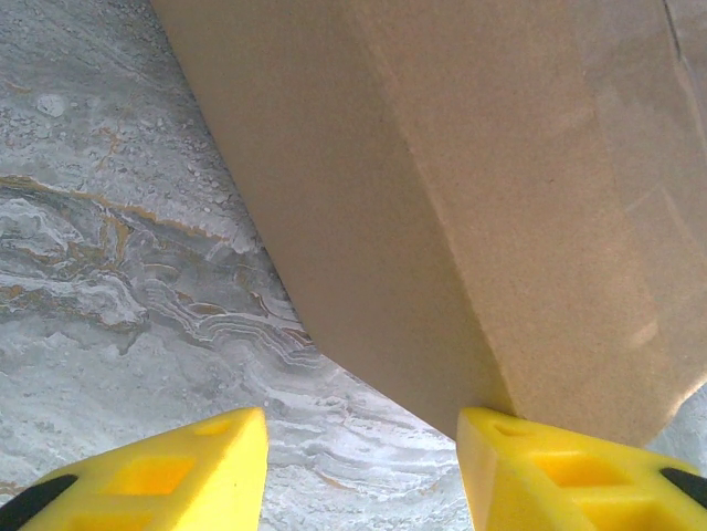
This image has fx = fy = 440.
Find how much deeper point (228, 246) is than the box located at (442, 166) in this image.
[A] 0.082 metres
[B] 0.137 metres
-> [B]
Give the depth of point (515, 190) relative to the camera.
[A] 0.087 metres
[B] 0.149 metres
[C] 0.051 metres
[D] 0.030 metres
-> [A]
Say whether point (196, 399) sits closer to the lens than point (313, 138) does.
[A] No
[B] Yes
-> [A]
